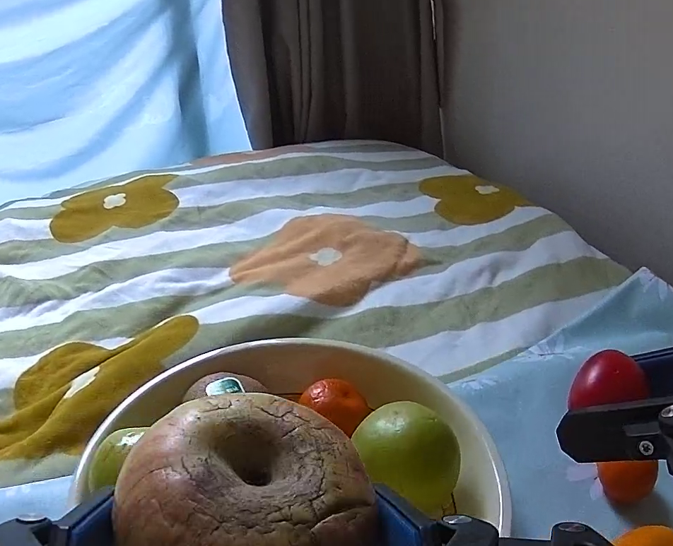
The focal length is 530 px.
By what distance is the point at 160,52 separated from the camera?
4.391 feet

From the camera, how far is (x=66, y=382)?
0.57 meters

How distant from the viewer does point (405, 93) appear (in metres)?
1.46

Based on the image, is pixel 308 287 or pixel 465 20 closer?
pixel 308 287

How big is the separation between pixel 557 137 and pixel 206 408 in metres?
1.15

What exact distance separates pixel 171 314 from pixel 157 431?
612 millimetres

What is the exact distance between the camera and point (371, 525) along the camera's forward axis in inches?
4.31

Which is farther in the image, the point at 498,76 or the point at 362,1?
the point at 362,1

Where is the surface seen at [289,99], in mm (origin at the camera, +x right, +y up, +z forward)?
(-116, 493, 1428)

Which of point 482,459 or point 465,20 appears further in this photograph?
point 465,20

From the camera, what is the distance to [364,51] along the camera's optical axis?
1.39 metres

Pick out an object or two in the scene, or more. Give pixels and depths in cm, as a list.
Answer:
- red fruit (607, 381): 16.3 cm
- blue daisy cloth (522, 410): 30.4 cm

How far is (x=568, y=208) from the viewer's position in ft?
3.61

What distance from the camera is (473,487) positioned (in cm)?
22.6

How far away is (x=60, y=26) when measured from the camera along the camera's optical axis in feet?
3.88

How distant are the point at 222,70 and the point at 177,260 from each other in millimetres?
809

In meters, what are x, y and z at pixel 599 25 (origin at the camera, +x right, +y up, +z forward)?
(0.535, 0.511, 0.870)

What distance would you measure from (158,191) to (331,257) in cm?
42.7
